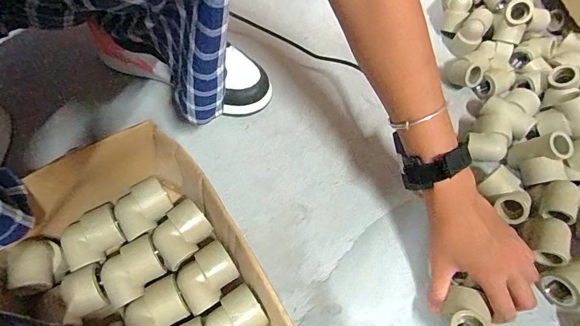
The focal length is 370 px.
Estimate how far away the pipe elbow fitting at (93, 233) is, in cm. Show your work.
Edges: (61, 249), (119, 227)
Actual size ≈ 6.3 cm
Size in pixels = √((119 - 61)² + (249 - 227)²) = 62 px
Distance from the camera = focal length · actual size / size in pixels = 370 · 6.3 / 62 = 37.6 cm
